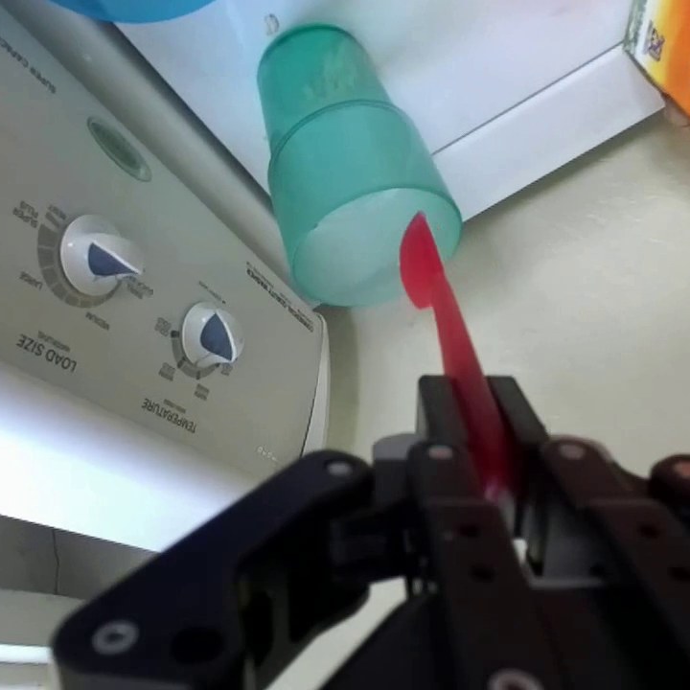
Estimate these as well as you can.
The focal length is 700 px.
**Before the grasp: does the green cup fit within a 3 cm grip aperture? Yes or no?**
No.

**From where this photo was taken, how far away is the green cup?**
31.4 cm.

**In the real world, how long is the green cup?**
15.5 cm.

